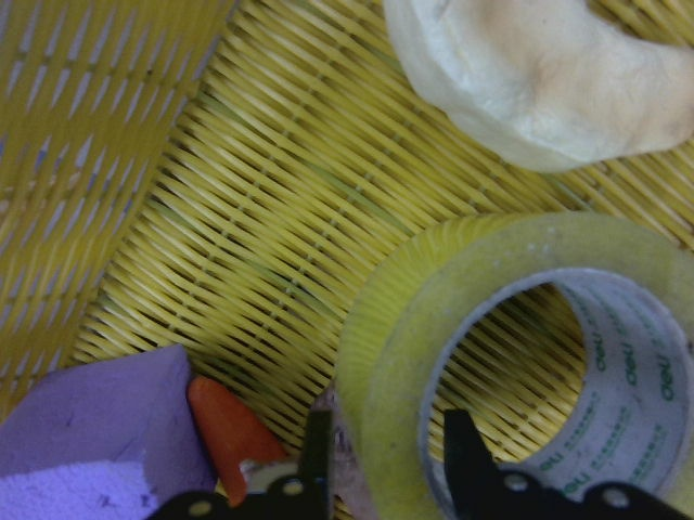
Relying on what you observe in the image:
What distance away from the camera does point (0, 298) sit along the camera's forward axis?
163 millimetres

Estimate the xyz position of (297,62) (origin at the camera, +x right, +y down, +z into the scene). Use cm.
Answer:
(-1.7, -6.7, 16.8)

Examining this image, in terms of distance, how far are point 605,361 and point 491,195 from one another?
0.235ft

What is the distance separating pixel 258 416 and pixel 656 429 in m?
0.14

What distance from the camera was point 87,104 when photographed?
145 mm

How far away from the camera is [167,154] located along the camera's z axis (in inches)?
7.10

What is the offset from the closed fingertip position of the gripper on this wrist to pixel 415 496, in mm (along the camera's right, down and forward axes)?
(5, 1, -35)

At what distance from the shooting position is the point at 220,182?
0.597 feet

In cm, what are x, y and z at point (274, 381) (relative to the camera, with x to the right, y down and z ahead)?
(-3.0, 5.0, 20.7)

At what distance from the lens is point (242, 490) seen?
0.622 ft

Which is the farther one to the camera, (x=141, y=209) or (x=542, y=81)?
(x=141, y=209)

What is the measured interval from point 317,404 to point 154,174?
4.02 inches

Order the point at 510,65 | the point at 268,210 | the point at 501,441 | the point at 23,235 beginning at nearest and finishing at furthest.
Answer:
the point at 510,65, the point at 23,235, the point at 268,210, the point at 501,441

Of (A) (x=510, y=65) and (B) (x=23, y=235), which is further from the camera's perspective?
(B) (x=23, y=235)

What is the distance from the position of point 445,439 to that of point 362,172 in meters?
0.09

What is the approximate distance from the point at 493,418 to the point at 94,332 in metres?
0.17

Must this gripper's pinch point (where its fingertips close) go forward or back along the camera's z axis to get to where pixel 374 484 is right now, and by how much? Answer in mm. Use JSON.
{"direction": "back", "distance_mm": 35}

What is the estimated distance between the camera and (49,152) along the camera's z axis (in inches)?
5.71

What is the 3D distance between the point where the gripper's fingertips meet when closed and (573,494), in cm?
6.2

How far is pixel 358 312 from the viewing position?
15.5 cm

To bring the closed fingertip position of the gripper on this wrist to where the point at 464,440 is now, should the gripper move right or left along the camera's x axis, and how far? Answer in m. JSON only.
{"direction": "right", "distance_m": 0.019}

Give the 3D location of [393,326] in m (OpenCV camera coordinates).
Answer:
(0.011, 0.015, 0.120)

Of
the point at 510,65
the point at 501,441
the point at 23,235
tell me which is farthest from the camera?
the point at 501,441

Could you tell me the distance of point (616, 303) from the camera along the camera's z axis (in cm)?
15.4

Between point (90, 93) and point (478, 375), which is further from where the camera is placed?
point (478, 375)

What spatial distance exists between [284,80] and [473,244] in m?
0.09

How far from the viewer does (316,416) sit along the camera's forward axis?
153 mm
